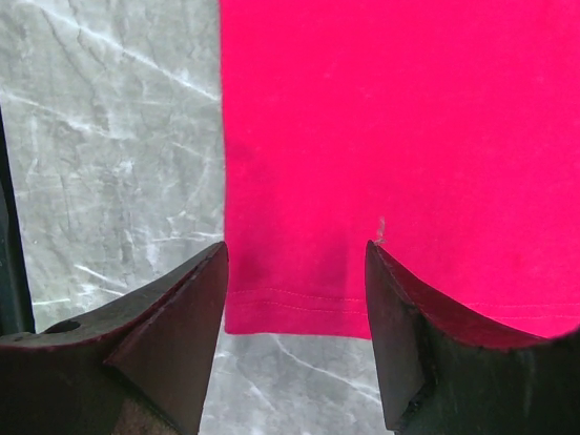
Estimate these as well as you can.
the point at (272, 388) depth (from camera)	22.3 cm
the point at (253, 434) depth (from camera)	23.7 cm
the point at (3, 411) depth (from camera)	4.9 cm
the point at (125, 146) depth (from camera)	17.1 cm
the point at (414, 417) depth (from camera)	8.0 cm
